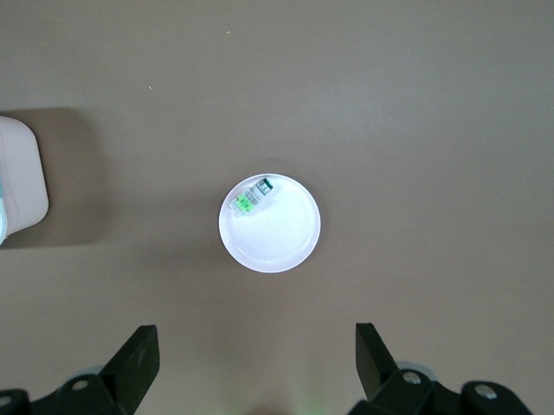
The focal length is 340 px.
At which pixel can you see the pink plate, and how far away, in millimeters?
(277, 233), 625 millimeters

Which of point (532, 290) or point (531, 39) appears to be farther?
point (532, 290)

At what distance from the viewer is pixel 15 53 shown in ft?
1.923

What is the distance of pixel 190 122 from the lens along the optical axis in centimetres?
59.8

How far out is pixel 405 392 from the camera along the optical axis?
9.8 cm

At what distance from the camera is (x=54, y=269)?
658 mm

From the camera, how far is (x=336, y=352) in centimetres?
67.0

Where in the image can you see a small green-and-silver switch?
(247, 201)

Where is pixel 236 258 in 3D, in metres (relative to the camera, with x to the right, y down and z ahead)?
(-0.078, 0.093, 0.623)

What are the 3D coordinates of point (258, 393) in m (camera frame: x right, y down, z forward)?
(-0.043, 0.386, 0.693)

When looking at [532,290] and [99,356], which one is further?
[99,356]

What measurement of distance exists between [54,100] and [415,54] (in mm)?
640

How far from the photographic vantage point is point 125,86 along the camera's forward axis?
590 millimetres

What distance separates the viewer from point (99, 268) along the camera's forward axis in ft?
2.146

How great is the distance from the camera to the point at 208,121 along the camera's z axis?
59.6cm

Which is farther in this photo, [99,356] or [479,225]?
[99,356]

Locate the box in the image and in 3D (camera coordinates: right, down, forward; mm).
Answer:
[22,176], at (-425, -53, 549)

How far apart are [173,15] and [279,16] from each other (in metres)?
0.180

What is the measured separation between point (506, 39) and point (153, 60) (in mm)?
601

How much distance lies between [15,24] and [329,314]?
30.30 inches
